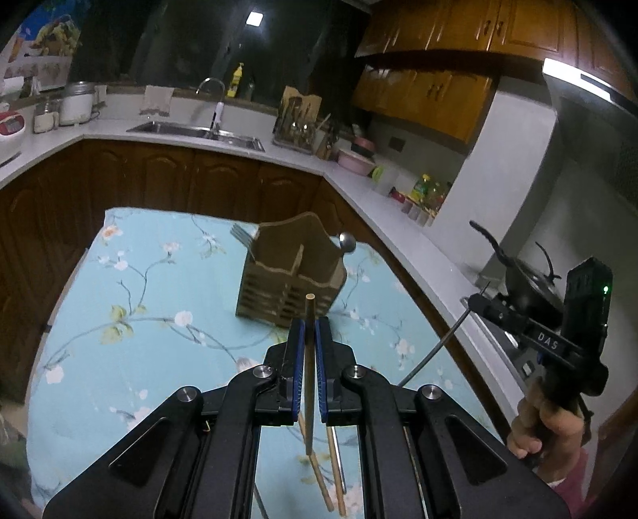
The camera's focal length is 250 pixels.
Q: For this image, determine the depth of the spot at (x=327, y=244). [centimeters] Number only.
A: 39.3
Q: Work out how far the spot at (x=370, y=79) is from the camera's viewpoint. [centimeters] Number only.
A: 144.3
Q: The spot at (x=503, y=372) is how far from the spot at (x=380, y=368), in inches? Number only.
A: 14.0
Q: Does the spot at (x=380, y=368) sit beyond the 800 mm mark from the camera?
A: no
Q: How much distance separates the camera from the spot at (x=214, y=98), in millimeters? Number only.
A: 1311
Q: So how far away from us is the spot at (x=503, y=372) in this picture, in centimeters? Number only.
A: 43.3
